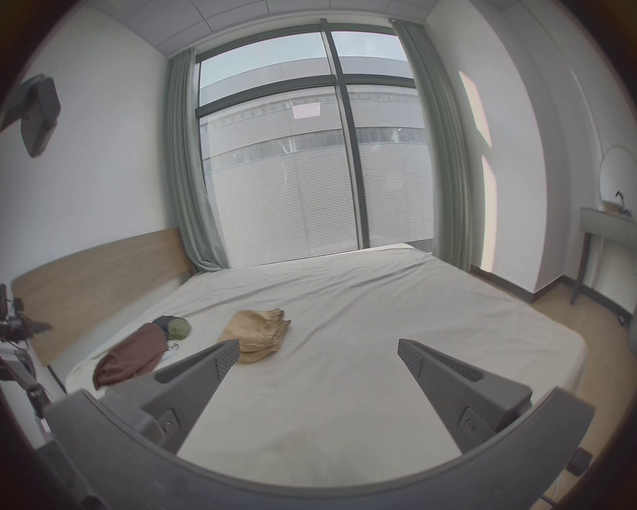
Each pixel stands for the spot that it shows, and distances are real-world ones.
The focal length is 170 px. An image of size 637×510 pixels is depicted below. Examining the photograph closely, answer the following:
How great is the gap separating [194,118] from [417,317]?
7.248 ft

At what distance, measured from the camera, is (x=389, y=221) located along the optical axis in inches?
57.34

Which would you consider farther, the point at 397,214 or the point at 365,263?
the point at 397,214

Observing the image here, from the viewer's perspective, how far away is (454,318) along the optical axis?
465mm

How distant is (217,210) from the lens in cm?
148.3

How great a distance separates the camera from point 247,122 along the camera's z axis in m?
1.29

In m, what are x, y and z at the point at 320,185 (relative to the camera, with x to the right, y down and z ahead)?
(0.025, -0.625, 1.480)

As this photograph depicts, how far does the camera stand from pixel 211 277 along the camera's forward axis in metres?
1.29

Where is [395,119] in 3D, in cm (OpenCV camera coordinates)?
(70.8, -123.5, 122.1)

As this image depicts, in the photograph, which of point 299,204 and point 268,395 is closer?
point 268,395

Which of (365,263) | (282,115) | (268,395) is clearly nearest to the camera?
(268,395)

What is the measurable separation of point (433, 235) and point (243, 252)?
1.84 m

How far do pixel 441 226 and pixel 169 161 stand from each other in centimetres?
255.2

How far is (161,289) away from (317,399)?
1.44 m

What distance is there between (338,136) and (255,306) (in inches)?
60.02

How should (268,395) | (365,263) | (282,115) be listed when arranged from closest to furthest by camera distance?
(268,395) < (365,263) < (282,115)

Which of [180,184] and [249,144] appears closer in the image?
[180,184]

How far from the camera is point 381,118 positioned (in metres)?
1.23

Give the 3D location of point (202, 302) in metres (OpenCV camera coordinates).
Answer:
(-0.659, 0.271, 0.854)

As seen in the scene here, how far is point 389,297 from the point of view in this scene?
2.243ft

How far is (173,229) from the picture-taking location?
1.22 metres

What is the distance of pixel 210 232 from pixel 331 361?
1466mm

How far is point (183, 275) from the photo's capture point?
134.0 centimetres
